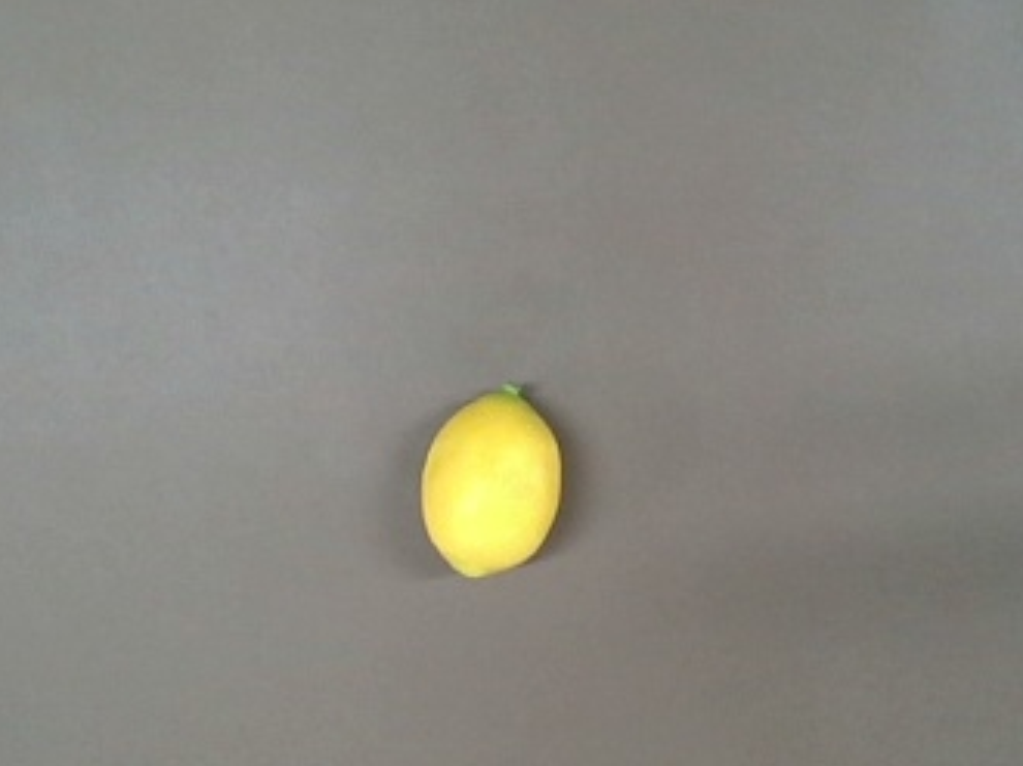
Teleop here, how wide is the lemon so I can set the jaws? 6.4 centimeters
What's the z-distance of the lemon from the camera? 55.6 centimeters
